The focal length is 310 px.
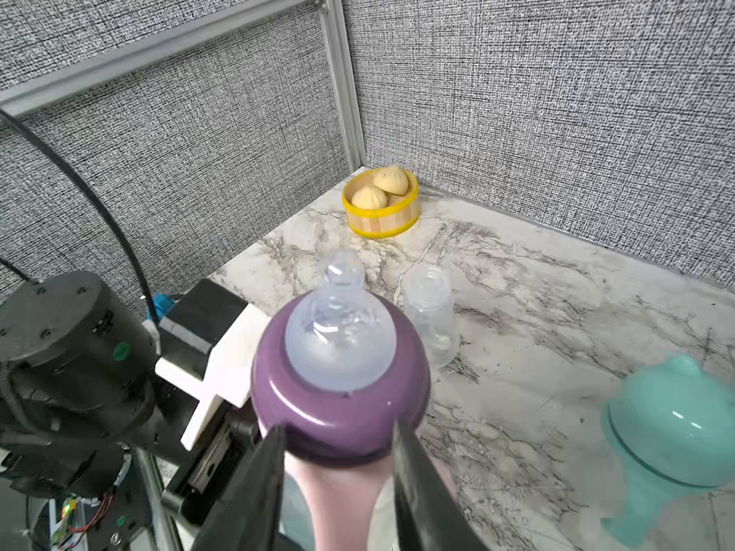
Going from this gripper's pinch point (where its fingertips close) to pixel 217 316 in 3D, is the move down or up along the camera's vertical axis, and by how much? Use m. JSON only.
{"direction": "up", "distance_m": 0.032}

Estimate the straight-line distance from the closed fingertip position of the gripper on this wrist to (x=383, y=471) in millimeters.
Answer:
15

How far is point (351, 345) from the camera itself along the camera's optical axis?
9.9cm

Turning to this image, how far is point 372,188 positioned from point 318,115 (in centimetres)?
29.3

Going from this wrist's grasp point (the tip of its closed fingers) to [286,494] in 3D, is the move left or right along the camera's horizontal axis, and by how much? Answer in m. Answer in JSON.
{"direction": "left", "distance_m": 0.030}

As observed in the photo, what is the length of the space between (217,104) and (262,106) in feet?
0.330

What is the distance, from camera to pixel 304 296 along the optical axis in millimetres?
113

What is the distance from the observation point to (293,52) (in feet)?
2.233

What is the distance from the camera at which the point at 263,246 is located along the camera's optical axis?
715mm

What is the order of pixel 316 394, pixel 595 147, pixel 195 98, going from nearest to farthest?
1. pixel 316 394
2. pixel 595 147
3. pixel 195 98

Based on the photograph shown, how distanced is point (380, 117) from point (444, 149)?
0.672 feet

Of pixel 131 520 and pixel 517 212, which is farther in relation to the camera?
pixel 517 212

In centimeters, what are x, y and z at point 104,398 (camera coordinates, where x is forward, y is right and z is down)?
(17.2, -15.8, 6.9)

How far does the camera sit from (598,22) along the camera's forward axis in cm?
42.5

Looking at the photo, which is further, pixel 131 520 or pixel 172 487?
pixel 131 520

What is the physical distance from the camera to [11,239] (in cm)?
46.5

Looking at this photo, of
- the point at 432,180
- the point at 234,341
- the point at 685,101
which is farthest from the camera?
the point at 432,180

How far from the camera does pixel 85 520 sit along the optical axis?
0.371m

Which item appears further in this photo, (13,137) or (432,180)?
(432,180)

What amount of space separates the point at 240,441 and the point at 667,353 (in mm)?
510

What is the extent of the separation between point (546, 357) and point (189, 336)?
0.454m

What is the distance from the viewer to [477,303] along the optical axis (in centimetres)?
51.3

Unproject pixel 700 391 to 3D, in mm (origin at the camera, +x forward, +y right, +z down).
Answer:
(222, 212, 69)

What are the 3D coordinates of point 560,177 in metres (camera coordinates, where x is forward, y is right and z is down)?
(0.562, 0.329, -0.159)

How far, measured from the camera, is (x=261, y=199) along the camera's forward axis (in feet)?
2.503

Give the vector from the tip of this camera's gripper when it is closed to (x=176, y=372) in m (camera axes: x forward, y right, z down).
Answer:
(0.030, -0.074, -0.009)
